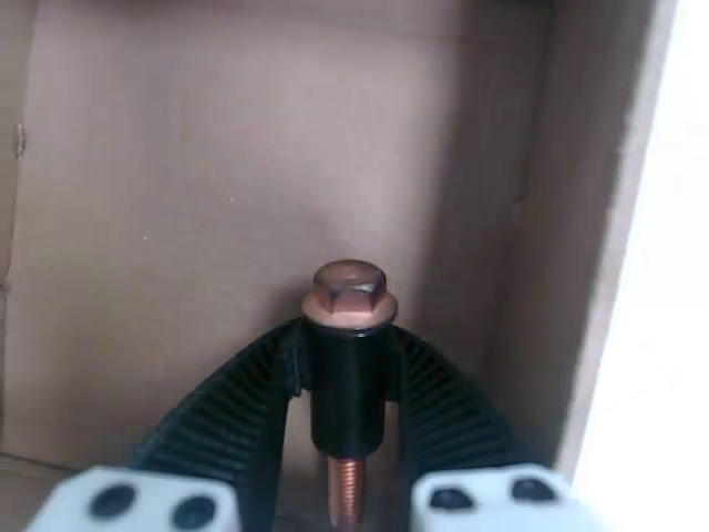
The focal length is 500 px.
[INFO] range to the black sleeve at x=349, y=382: 0.12 metres.
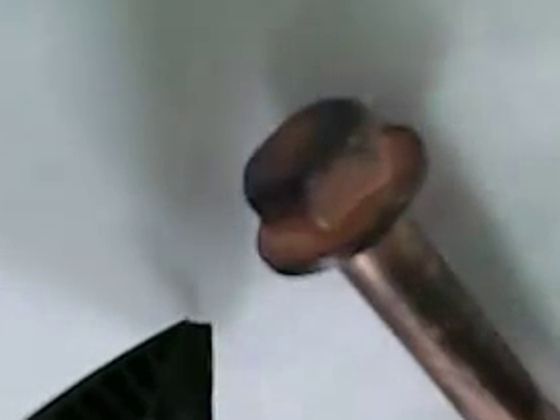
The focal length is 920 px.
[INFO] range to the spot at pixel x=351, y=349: 0.11 metres.
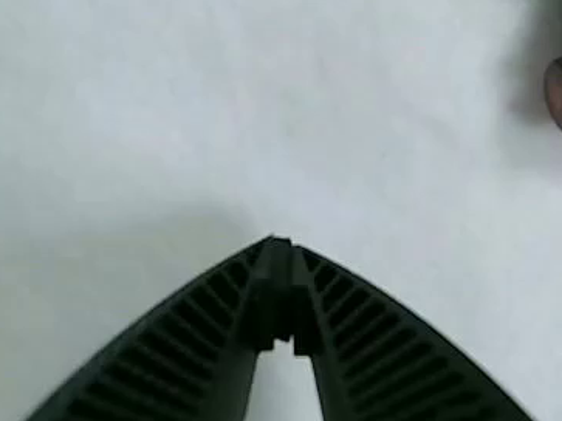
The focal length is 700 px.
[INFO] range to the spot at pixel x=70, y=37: 0.15 metres.
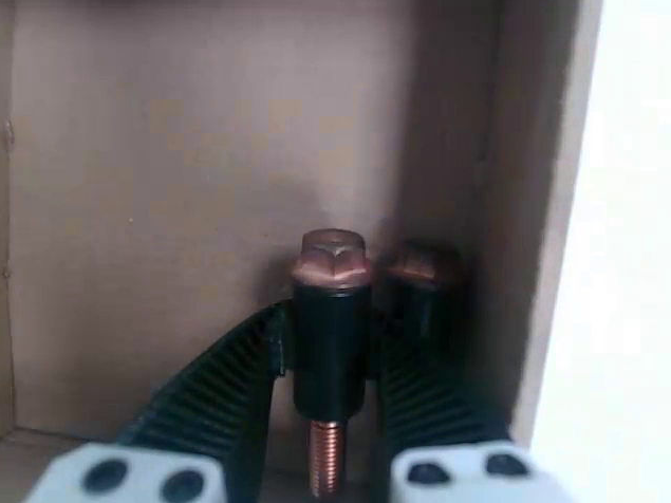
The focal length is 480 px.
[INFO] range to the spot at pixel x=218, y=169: 0.14 metres.
